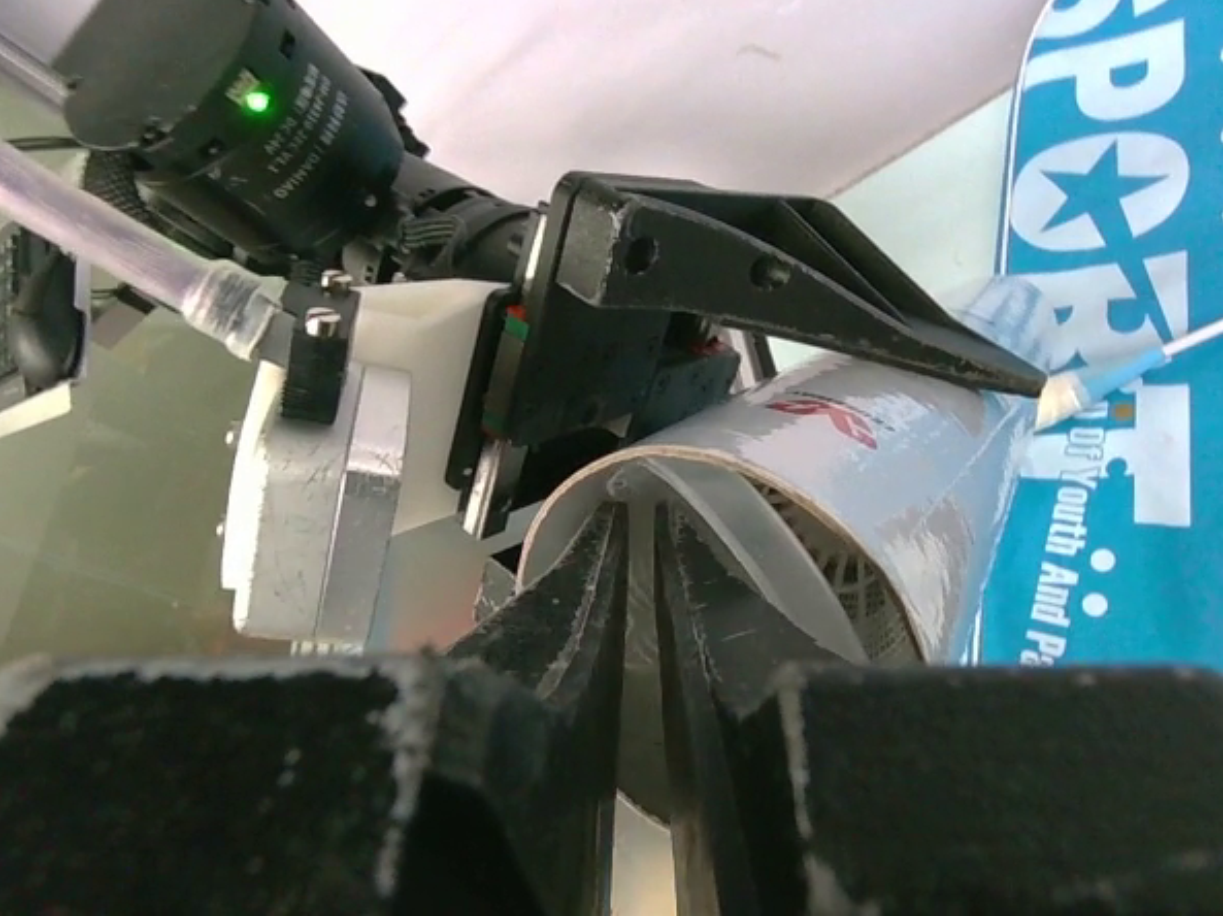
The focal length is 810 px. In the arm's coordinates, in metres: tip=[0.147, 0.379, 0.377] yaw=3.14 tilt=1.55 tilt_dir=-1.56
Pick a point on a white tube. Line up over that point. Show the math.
White tube: at (217, 296)
Where the gripper would land: (1078, 829)
Offset right in the picture ≈ -0.027 m
Offset up in the picture ≈ 0.013 m
Picture right, in the arm's axes = (cos(yaw), sin(yaw)) = (cos(3.14), sin(3.14)) = (-1.000, 0.002)
Picture up, in the arm's axes = (-sin(yaw), cos(yaw)) = (-0.002, -1.000)
Move = offset right * picture right + offset up * picture up = -0.027 * (-1.000, 0.002) + 0.013 * (-0.002, -1.000) = (0.027, -0.013) m
Target = tip + move = (0.147, 0.379) + (0.027, -0.013) = (0.174, 0.366) m
Length of the move = sqrt(0.027^2 + (-0.013)^2) = 0.030 m
Lined up before moving (within 0.02 m)? 0.030 >= 0.02, so no
